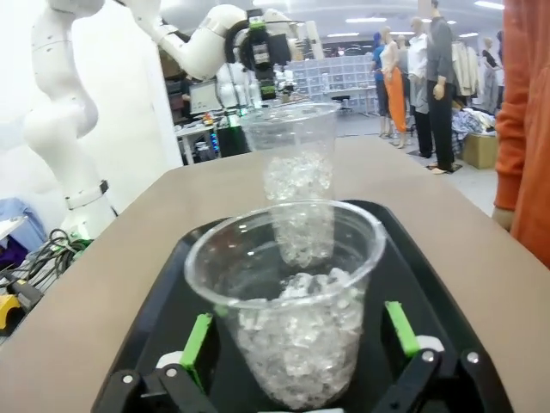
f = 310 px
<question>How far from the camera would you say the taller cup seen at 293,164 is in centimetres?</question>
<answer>25.4</answer>
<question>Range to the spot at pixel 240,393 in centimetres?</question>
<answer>17.5</answer>
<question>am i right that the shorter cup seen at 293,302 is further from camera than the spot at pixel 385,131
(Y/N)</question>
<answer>N</answer>
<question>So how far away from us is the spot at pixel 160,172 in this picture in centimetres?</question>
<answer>175.7</answer>
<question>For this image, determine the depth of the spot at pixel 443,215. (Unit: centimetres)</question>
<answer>31.0</answer>
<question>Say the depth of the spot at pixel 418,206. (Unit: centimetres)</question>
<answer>34.1</answer>
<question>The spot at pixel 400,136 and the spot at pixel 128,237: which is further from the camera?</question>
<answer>spot at pixel 400,136</answer>
